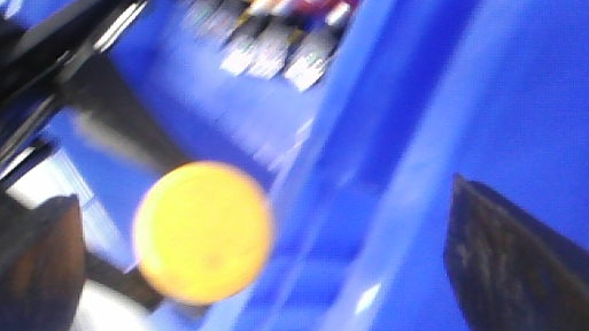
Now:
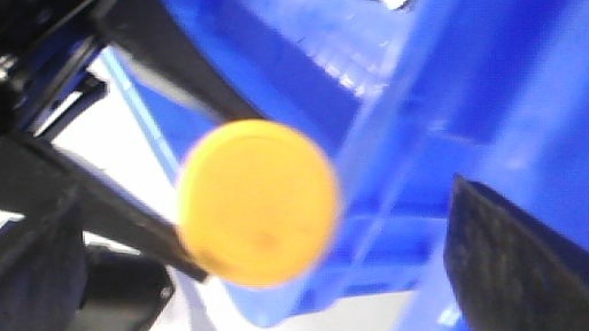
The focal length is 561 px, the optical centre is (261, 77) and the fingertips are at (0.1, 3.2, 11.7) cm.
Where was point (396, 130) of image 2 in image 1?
[312, 184]
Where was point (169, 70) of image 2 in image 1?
[123, 126]
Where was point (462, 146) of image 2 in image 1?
[363, 200]
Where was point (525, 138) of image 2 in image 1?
[417, 177]
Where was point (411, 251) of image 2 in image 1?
[324, 299]
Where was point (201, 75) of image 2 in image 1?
[150, 131]
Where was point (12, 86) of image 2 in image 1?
out of view
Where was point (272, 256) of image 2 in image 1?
[220, 275]
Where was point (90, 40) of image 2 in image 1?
[47, 103]
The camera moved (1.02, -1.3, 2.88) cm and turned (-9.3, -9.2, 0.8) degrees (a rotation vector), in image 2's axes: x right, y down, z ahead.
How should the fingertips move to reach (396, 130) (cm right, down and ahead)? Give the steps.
In image 1: (312, 184)
Lens distortion: small
With the camera's turn undone = (312, 184) rotated by (9.3, 9.2, -0.8) degrees = (404, 92)
Parallax in y = 92 - 130 = -38 px
Pixels from centre = 92 - 77 = 15 px
Depth = (focal length * move down - pixels from centre * move ahead) / parallax = (561 * (-1.3) - 15 * 2.88) / (-38) = (-729.3 - 43.2) / (-38) = -772.5 / (-38) = 20.3 cm
Right of the camera = (x - centre x) * depth / focal length = (396 - 261) * 20.3 / 561 = 4.9 cm
Down from the camera = (y - centre y) * depth / focal length = (130 - 77) * 20.3 / 561 = 1.9 cm
From the fingertips = (right, down, depth) - fingertips = (4.9, 1.9, 20.3) - (0.1, 3.2, 11.7) = (4.8, -1.3, 8.6) cm
If I closed now, would that point be between the fingertips? no
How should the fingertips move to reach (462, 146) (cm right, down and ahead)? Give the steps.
In image 1: (363, 200)
Lens distortion: small
With the camera's turn undone = (363, 200) rotated by (9.3, 9.2, -0.8) degrees = (458, 108)
Parallax in y = 108 - 146 = -38 px
Pixels from centre = 108 - 77 = 31 px
Depth = (focal length * move down - pixels from centre * move ahead) / parallax = (561 * (-1.3) - 31 * 2.88) / (-38) = (-729.3 - 89.28) / (-38) = -818.58 / (-38) = 21.5 cm
Right of the camera = (x - centre x) * depth / focal length = (462 - 261) * 21.5 / 561 = 7.7 cm
Down from the camera = (y - centre y) * depth / focal length = (146 - 77) * 21.5 / 561 = 2.6 cm
From the fingertips = (right, down, depth) - fingertips = (7.7, 2.6, 21.5) - (0.1, 3.2, 11.7) = (7.6, -0.6, 9.8) cm
If I closed now, would that point be between the fingertips? no
